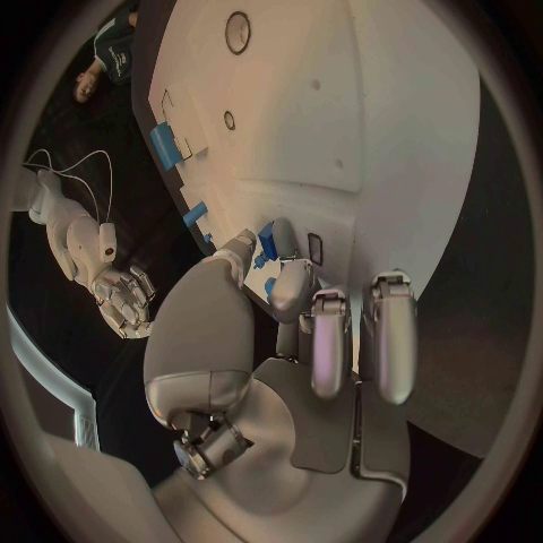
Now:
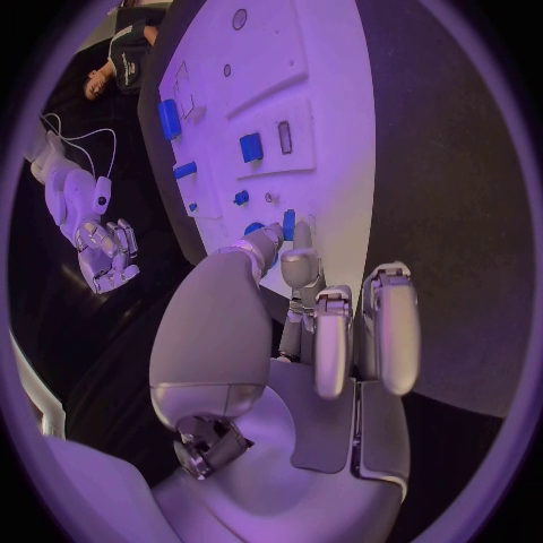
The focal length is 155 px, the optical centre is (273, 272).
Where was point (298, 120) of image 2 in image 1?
[335, 240]
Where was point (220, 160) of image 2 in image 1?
[233, 211]
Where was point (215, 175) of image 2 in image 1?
[229, 221]
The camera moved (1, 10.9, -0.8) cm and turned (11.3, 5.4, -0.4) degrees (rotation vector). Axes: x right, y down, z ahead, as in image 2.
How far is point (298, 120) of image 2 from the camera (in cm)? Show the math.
In image 1: (335, 240)
Lens distortion: small
Without the rotation = (335, 240) rotated by (-11.3, -5.4, 0.4) degrees = (318, 272)
Disparity in y = 272 - 120 = 152 px
Pixels from centre = 272 - 272 = 0 px
Depth = (focal length · move down - pixels from centre · move ahead) / disparity = (155 · 10.9 - 0 · (-0.8)) / 152 = (1689.5 - 0) / 152 = 1689.5 / 152 = 11.1 cm
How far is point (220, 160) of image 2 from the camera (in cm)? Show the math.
In image 1: (233, 211)
Lens distortion: too large to triangulate
Estimated depth ≈ 19.9 cm
